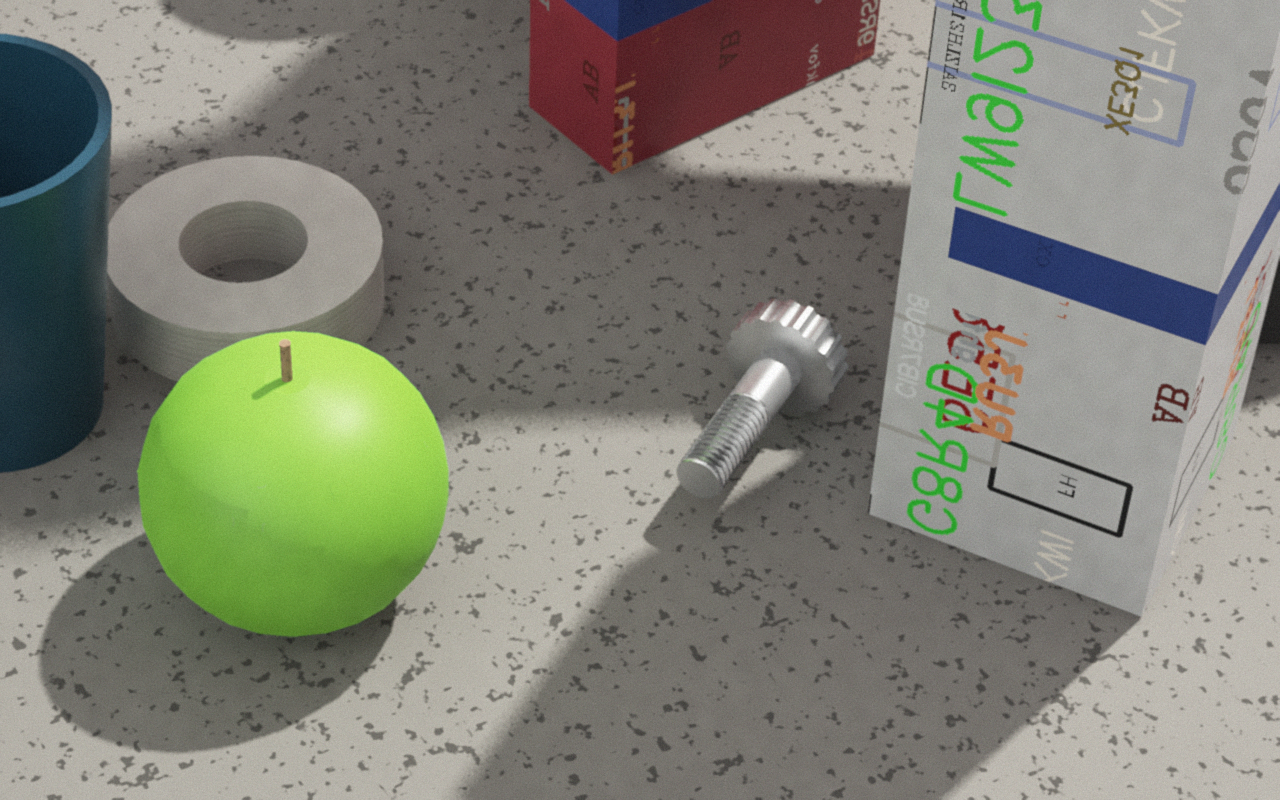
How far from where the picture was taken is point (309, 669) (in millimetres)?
607

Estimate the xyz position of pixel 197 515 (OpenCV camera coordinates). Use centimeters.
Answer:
(-9.3, 2.4, 57.7)

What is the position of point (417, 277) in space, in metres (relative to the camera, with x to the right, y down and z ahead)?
(-0.057, -0.031, 0.706)

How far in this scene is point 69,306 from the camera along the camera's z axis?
0.621 metres

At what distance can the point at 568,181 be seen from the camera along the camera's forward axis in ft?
2.419

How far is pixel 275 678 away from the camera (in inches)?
23.81

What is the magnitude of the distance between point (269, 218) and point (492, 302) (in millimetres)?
60

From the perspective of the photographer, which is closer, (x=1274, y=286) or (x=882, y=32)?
(x=1274, y=286)

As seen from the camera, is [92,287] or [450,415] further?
[450,415]

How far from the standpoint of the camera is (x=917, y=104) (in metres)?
0.769

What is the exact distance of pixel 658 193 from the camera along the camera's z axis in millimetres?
735

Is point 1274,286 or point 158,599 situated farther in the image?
point 1274,286

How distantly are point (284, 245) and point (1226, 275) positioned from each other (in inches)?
9.96

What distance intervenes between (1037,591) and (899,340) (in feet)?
0.230

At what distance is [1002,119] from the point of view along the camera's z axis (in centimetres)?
56.0

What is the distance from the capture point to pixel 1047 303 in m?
0.584
